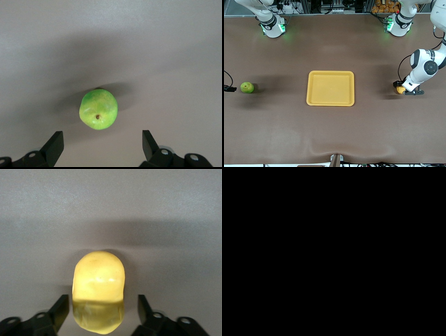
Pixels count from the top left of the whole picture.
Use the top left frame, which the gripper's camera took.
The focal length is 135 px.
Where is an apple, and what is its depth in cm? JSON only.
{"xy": [99, 108], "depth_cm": 25.6}
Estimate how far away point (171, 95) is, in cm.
32.5
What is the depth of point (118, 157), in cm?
39.8
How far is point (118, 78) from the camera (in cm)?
30.1
